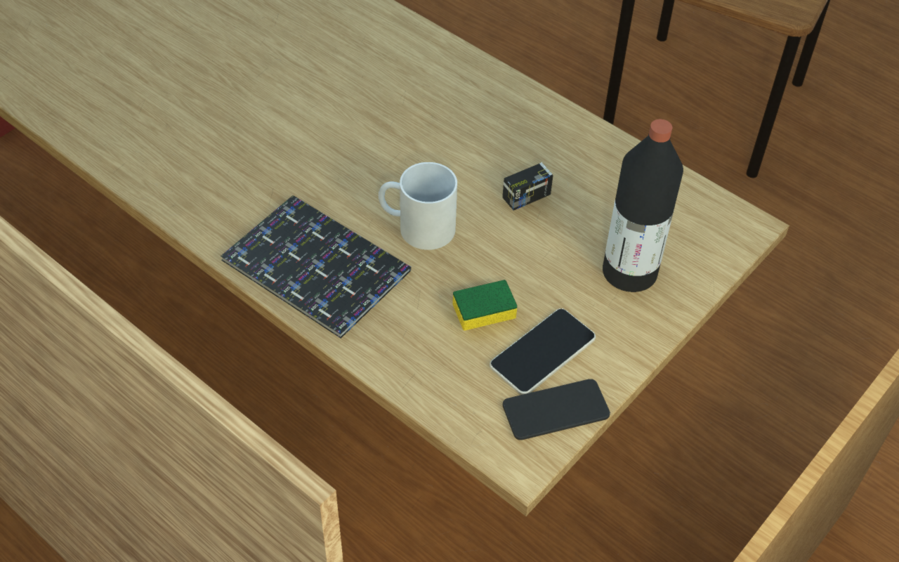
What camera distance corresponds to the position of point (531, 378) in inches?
68.57

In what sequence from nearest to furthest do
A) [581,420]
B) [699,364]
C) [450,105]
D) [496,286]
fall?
[581,420], [496,286], [450,105], [699,364]

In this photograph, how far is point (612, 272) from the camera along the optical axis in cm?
185.0

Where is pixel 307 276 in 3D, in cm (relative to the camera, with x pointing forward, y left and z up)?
(185.3, 22.0, 0.7)

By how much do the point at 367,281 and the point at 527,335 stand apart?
265 millimetres

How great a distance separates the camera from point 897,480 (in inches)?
93.20

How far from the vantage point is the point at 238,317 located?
101.92 inches

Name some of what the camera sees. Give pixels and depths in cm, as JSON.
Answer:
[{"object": "mug", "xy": [425, 216], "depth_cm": 184.7}, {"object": "sponge", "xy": [484, 305], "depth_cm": 179.8}]

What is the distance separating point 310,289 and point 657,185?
55.2 centimetres

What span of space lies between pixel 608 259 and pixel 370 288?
0.372 m

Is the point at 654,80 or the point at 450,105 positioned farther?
the point at 654,80

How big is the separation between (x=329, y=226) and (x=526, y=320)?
1.177ft

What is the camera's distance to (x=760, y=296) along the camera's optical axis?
2660 mm

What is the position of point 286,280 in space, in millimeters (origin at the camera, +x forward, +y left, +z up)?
(1846, 252, 1)

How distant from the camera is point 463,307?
1794mm

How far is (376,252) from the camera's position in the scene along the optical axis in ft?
6.191

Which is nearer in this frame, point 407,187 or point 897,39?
point 407,187

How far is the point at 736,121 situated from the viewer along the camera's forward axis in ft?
9.917
